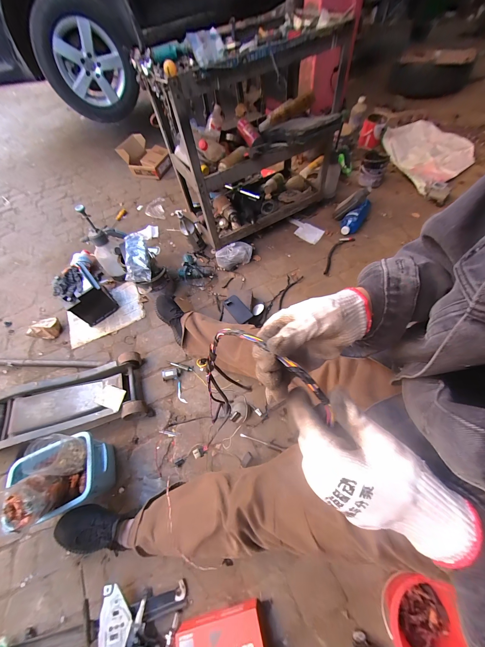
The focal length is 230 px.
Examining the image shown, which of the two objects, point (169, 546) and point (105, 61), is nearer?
point (169, 546)

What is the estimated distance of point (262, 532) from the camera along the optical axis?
47.7 centimetres

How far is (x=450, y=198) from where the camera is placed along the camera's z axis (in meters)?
1.339

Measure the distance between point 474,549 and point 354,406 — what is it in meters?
0.119

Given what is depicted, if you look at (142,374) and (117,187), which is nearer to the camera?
(142,374)

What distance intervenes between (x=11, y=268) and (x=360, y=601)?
2.037 m

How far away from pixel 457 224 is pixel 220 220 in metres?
1.064

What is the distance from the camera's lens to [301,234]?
1304 mm

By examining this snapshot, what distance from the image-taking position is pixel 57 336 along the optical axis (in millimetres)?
1106

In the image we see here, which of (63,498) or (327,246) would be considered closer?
(63,498)

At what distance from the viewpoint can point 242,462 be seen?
30.03 inches

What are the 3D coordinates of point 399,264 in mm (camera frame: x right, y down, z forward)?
(210, -80, 311)

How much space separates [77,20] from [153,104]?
671 mm

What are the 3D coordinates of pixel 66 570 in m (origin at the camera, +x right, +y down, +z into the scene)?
(-0.531, 0.744, 0.700)

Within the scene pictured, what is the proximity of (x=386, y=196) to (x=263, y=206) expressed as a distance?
0.826 metres

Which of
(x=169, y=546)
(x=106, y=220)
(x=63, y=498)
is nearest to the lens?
(x=169, y=546)

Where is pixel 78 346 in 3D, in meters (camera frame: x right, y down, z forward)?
(-0.758, 0.106, 1.073)

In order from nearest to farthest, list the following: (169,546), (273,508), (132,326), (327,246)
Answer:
1. (273,508)
2. (169,546)
3. (132,326)
4. (327,246)

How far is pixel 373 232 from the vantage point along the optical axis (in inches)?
49.55

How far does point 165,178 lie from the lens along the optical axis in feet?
5.188

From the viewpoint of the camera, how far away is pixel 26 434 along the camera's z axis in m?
0.777

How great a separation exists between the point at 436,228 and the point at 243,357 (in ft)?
1.824

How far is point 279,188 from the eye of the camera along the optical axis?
51.60 inches
